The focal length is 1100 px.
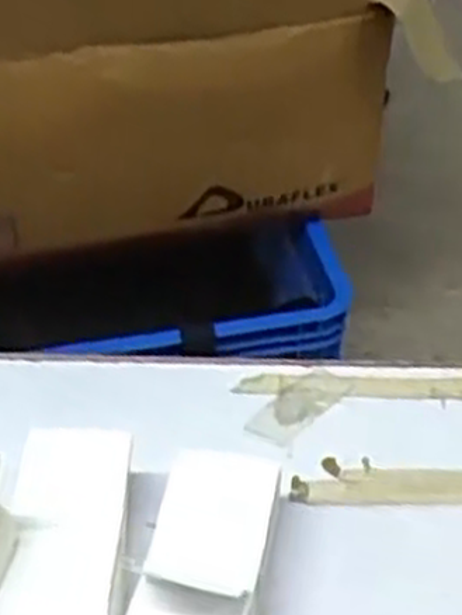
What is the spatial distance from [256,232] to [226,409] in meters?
0.844

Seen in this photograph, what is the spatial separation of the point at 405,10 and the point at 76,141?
1.058ft

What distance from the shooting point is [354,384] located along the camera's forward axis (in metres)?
0.381

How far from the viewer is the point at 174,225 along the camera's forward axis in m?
1.103

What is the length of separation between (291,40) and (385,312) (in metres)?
0.532

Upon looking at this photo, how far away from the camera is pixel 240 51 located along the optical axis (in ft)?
3.232

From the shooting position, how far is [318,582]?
1.068ft

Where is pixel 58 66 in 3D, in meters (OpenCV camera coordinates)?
(-0.150, -0.209, 0.971)

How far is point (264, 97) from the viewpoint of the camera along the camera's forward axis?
1030 millimetres

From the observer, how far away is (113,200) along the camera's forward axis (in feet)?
3.467

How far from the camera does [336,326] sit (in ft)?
3.525

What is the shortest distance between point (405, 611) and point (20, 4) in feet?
2.398

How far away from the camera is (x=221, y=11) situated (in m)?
1.015

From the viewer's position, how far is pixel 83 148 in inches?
40.26

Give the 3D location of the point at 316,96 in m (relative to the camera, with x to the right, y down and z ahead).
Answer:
(0.082, -0.200, 1.047)

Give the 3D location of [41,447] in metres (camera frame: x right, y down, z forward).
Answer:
(-0.057, 0.042, 0.332)

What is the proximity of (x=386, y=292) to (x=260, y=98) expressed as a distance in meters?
0.500
